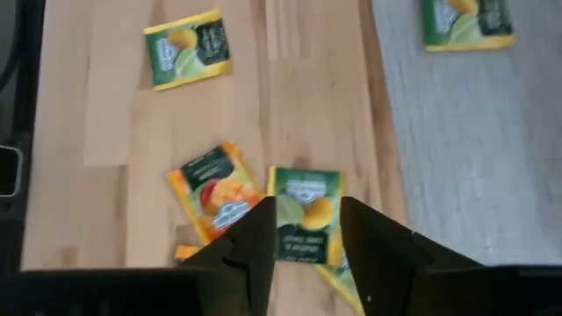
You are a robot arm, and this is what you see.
<question>Are the camera and the point at [222, 97] separated by more than 0.62 m? Reply YES or NO.</question>
<answer>NO</answer>
<question>Quick one: depth of the point at [353, 152]?</question>
<answer>0.244 m</answer>
<question>how far between the point at [237, 112] and the point at [222, 97]</question>
<answer>0.021 m</answer>
<question>I want to know how far the point at [56, 39] is from the point at [353, 152].</question>
<answer>0.313 m</answer>
<question>Which is more close to camera, the point at [493, 152] or the point at [56, 39]?</question>
<answer>the point at [493, 152]</answer>
